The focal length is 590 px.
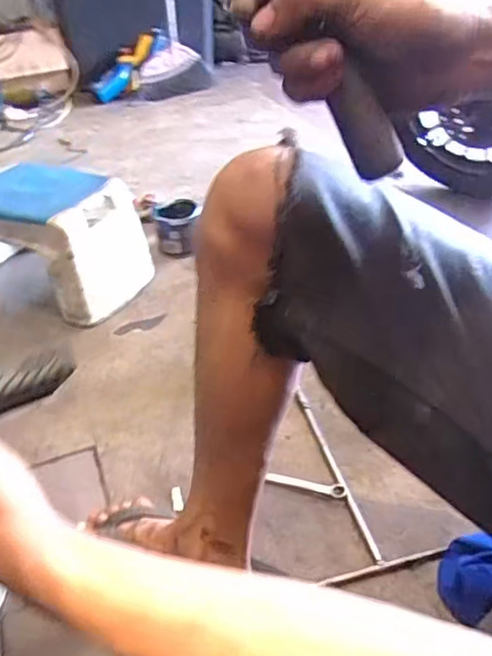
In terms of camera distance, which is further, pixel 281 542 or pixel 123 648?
pixel 281 542

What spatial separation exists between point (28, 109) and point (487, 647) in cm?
281.7

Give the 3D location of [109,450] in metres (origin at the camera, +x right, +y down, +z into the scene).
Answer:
(-0.198, 0.176, 0.854)

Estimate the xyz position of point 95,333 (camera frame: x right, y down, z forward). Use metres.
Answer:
(-0.279, 0.010, 1.085)

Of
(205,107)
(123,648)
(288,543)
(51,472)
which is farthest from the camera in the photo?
(205,107)

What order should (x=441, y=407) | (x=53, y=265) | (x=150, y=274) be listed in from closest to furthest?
(x=441, y=407), (x=53, y=265), (x=150, y=274)

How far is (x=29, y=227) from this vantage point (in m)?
1.043

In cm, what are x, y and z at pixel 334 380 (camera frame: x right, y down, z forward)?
(6.5, 3.8, 43.2)

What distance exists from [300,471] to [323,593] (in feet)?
1.728

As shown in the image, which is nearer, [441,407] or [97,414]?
[441,407]

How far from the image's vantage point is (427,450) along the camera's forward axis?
0.438m

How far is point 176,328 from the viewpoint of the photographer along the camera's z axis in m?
1.073

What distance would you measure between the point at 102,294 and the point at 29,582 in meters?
0.853

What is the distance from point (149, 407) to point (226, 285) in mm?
515

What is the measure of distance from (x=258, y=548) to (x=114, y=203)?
723mm

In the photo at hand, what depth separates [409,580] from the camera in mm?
679

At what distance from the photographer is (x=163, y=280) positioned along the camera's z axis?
122.3cm

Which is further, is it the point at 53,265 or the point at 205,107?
the point at 205,107

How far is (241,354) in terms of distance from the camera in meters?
0.474

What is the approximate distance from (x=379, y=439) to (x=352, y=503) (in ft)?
1.039

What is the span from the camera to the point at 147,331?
1.089m

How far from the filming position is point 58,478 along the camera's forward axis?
832 millimetres

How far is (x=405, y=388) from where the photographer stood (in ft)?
1.377
